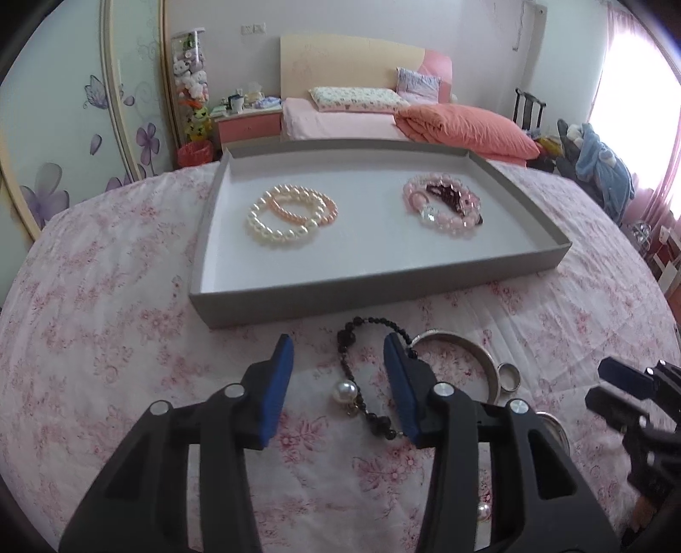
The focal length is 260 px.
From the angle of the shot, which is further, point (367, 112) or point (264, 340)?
point (367, 112)

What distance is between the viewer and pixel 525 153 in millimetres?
1019

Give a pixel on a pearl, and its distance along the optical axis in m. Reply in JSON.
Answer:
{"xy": [345, 391], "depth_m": 0.127}

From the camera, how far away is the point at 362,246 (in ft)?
0.659

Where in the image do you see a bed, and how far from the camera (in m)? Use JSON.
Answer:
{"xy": [382, 123], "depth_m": 1.327}

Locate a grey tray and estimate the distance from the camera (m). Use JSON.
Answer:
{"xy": [365, 294], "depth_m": 0.150}

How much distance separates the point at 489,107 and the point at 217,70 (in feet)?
8.715

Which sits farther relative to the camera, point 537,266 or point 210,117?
point 210,117

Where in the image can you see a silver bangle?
(459, 345)

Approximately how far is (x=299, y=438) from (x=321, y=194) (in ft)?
0.661

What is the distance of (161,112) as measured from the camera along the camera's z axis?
125.2 cm

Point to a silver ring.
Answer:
(509, 377)

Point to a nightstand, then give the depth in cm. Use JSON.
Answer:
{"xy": [249, 123], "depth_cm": 146.7}

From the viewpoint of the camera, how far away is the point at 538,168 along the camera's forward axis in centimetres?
172.5

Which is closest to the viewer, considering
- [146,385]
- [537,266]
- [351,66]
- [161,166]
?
[146,385]

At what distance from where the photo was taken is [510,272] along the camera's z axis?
0.180m

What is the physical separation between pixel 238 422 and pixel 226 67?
86.43 inches

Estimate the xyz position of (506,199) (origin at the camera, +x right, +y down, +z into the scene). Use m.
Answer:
(0.206, -0.097, 0.265)

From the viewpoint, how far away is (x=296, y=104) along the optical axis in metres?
1.511

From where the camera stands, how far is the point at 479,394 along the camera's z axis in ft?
0.424

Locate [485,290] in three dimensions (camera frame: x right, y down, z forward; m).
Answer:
(0.114, 0.010, 0.182)

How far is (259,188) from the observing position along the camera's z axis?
0.813ft

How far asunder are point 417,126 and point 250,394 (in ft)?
4.657
